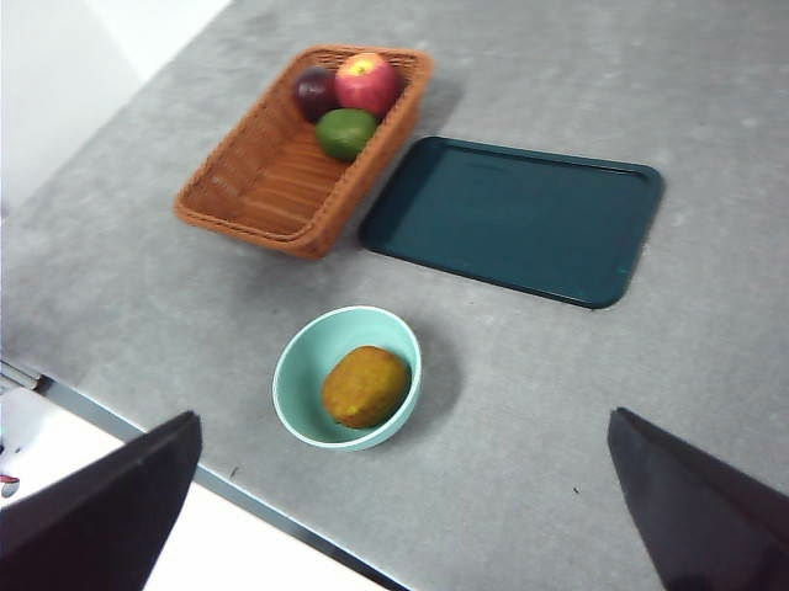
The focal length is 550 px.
How far off is the mint-teal bowl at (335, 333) from whoever took this picture? I need it in centimetres. Just the number. 48.4
How much do the fingers need to go left or right to get in line with the mint-teal bowl? I need it in centimetres. 6.0 left
